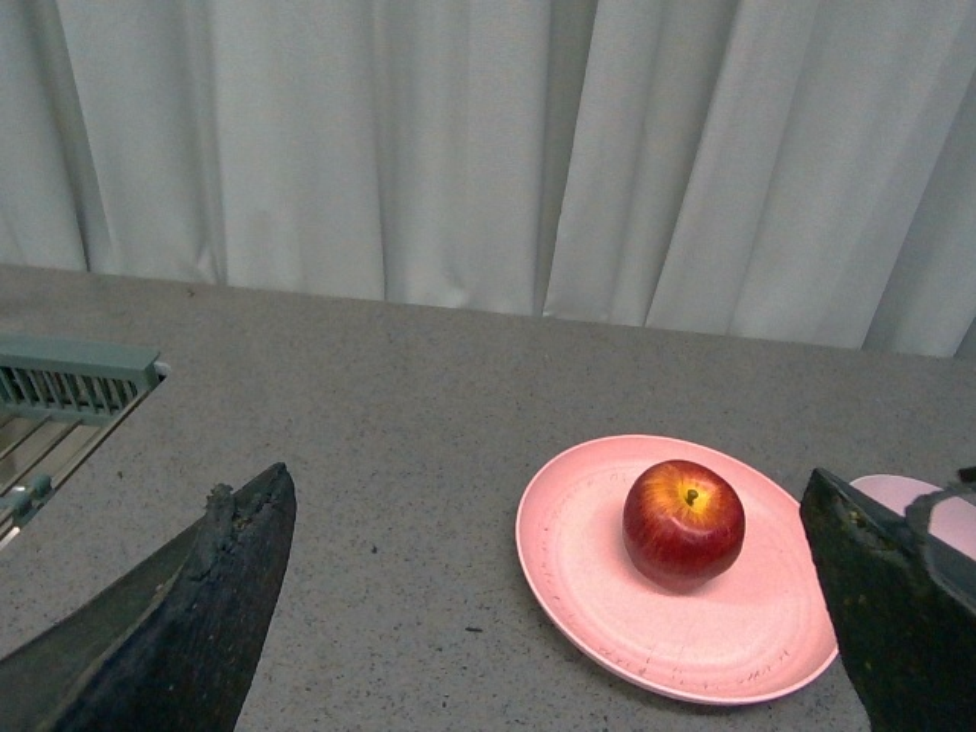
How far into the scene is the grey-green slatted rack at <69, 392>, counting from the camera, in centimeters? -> about 65.4 cm
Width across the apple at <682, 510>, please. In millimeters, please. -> about 76 mm
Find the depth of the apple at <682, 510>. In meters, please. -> about 0.387 m
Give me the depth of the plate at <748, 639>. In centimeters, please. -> about 39.0 cm
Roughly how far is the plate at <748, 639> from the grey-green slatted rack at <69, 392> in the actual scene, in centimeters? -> about 69.2 cm
